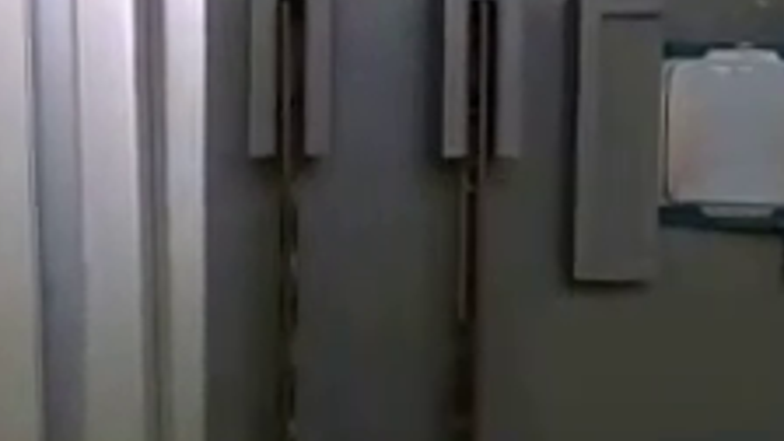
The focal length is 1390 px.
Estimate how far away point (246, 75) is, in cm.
27.7
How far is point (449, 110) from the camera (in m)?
0.262
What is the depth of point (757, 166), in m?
0.276
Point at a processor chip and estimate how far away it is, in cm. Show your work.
Pixel: (747, 106)
Edges: (749, 47), (749, 222)
Span in the image = 222 − 47 = 175 px
Actual span ≈ 3.5 cm
Distance from the camera = focal length × actual span / span in the image = 1390 × 3.5 / 175 = 27.8 cm
